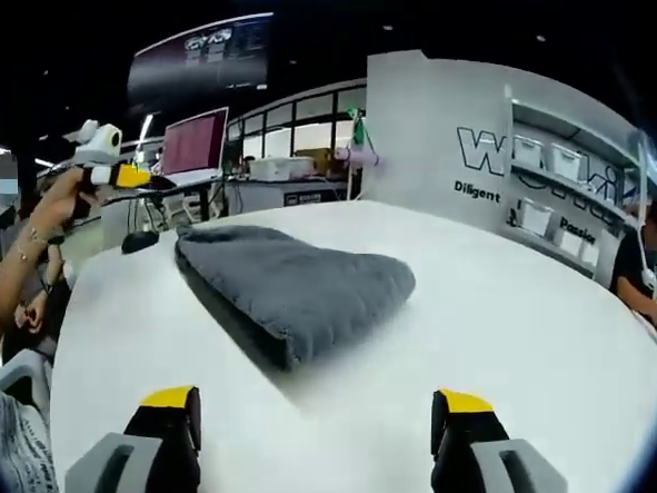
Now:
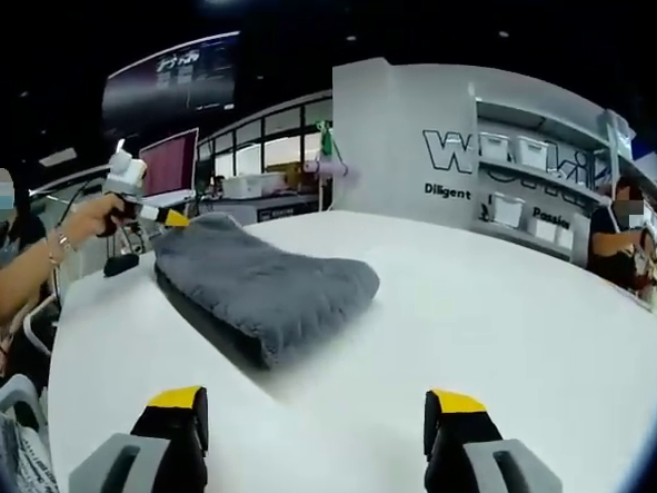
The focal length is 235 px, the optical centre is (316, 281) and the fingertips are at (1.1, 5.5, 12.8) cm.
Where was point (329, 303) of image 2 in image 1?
[365, 306]
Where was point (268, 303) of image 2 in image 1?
[296, 299]
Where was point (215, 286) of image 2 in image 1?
[238, 277]
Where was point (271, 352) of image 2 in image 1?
[298, 358]
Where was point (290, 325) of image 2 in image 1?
[321, 331]
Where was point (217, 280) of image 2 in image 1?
[241, 269]
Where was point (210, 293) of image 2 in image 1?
[233, 283]
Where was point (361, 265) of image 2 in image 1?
[397, 263]
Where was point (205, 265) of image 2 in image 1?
[228, 250]
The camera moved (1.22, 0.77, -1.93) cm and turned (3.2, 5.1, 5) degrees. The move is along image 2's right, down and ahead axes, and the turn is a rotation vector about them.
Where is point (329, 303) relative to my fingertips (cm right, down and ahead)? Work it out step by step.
In image 1: (365, 306)
Lens distortion: small
Corrected for the turn = (365, 306) rotated by (-3.2, -5.1, -5) degrees = (346, 315)
Shift in x = 346 - 329 = 17 px
Pixels from centre = 346 - 316 = 30 px
Depth = (focal length * move right - pixels from centre * move ahead) / shift = (235 * 1.22 - 30 * (-1.93)) / 17 = (286.7 - (-57.9)) / 17 = 344.6 / 17 = 20.3 cm
Right of the camera = (x - centre x) * depth / focal length = (329 - 316) * 20.3 / 235 = 1.1 cm
Down from the camera = (y - centre y) * depth / focal length = (303 - 281) * 20.3 / 235 = 1.9 cm
Offset = (right, down, depth) - fingertips = (1.1, 1.9, 20.3) - (1.1, 5.5, 12.8) = (0.0, -3.6, 7.5) cm
Between the fingers? no
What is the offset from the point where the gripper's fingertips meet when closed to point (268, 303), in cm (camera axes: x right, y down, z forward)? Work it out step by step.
In image 1: (296, 299)
Lens distortion: small
Corrected for the turn = (296, 299) rotated by (-3.2, -5.1, -5) degrees = (277, 315)
Shift in y = 315 - 303 = 12 px
Pixels from centre = 315 - 281 = 34 px
Depth = (focal length * move down - pixels from centre * move ahead) / shift = (235 * 0.77 - 34 * (-1.93)) / 12 = (180.95 - (-65.62)) / 12 = 246.57 / 12 = 20.5 cm
Right of the camera = (x - centre x) * depth / focal length = (268 - 316) * 20.5 / 235 = -4.2 cm
Down from the camera = (y - centre y) * depth / focal length = (303 - 281) * 20.5 / 235 = 1.9 cm
Offset = (right, down, depth) - fingertips = (-4.2, 1.9, 20.5) - (1.1, 5.5, 12.8) = (-5.3, -3.6, 7.7) cm
Between the fingers? no
